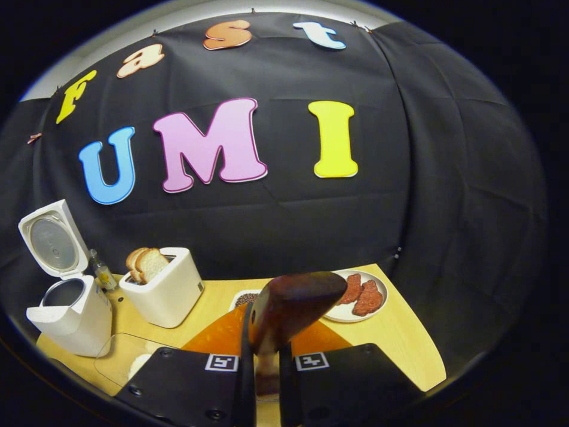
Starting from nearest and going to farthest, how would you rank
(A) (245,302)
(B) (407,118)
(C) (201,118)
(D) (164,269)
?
1. (D) (164,269)
2. (A) (245,302)
3. (C) (201,118)
4. (B) (407,118)

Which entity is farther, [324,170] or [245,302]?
[324,170]

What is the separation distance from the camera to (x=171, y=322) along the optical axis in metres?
0.322

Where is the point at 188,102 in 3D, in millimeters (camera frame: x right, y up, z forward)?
(-296, 415, 464)

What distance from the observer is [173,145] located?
49.9cm

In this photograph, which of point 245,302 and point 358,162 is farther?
point 358,162

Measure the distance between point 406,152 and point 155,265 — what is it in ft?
3.037

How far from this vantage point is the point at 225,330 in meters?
0.088

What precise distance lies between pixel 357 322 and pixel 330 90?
77.1 centimetres

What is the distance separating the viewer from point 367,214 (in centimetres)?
66.1

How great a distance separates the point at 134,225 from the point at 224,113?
1.797ft

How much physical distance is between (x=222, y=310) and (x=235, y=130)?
22.80 inches

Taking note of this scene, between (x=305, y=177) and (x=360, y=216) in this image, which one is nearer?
(x=305, y=177)

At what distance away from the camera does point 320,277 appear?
66 millimetres

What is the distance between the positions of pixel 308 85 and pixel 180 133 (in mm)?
457

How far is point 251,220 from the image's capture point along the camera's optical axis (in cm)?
60.6

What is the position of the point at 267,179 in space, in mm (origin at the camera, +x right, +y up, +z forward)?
(-51, 117, 577)

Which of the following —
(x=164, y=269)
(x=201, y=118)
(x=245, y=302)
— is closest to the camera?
(x=164, y=269)

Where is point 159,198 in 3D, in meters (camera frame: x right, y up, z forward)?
(-0.410, 0.062, 0.539)

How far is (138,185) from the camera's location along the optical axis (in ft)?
1.680

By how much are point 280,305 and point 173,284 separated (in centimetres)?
42.5

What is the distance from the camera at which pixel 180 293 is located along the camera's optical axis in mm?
381

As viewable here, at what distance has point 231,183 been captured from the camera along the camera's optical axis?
1.852 ft
